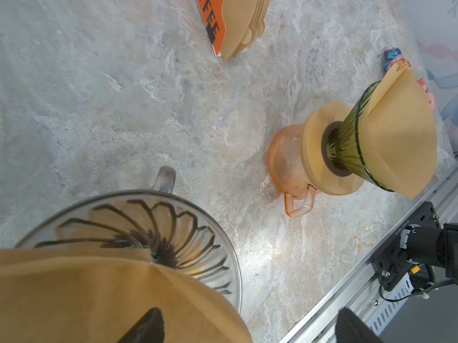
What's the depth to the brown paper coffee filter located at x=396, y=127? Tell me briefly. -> Looks like 22.7 cm.
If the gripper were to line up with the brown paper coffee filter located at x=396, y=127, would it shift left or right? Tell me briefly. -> Confirmed: right.
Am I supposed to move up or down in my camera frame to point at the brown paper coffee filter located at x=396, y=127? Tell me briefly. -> Should be up.
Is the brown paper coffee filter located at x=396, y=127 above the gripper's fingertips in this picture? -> Yes.
